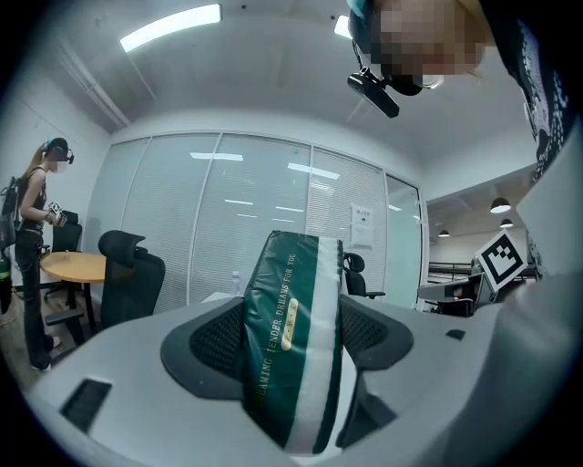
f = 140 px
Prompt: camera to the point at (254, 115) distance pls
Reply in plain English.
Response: It's about 4.8 feet away.

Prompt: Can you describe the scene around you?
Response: You are in an office with white walls, ceiling lights and a row of glass partitions with blinds. An item is right in front of you, with furniture beyond it. One person wearing head-mounted gear stands on the left, and another leans in from the upper right with their face blurred.

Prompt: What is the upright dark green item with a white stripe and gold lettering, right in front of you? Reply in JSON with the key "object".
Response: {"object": "soft package or pouch"}

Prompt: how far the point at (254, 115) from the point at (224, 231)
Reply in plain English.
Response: My estimate is 5.1 feet.

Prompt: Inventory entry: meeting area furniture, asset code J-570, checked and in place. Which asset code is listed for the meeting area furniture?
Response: Asset code J-570

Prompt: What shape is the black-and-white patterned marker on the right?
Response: It is square.

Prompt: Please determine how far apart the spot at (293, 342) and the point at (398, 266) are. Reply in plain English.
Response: Just about 7.1 feet.

